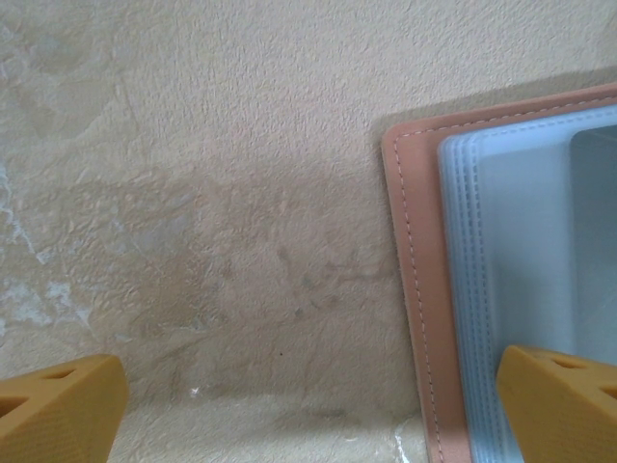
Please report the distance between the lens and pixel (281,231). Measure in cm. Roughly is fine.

10 centimeters

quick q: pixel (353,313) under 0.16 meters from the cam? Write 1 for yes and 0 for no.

1

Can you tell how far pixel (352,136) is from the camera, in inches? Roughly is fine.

4 inches

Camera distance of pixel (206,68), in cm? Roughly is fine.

9 centimeters

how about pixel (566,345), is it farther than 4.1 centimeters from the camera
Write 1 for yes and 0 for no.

1

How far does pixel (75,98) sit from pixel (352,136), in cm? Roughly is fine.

7 centimeters

